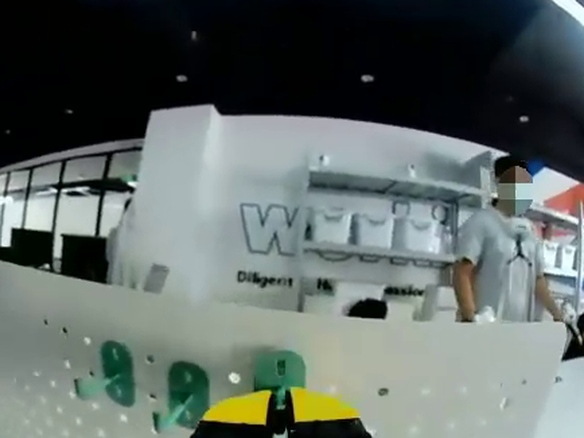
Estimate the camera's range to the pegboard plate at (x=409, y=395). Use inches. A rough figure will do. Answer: 5 in.
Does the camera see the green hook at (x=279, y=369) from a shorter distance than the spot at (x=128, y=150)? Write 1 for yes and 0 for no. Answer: 1
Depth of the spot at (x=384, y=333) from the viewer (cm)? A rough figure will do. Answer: 13 cm.
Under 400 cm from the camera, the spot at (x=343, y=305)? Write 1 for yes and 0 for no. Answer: 1
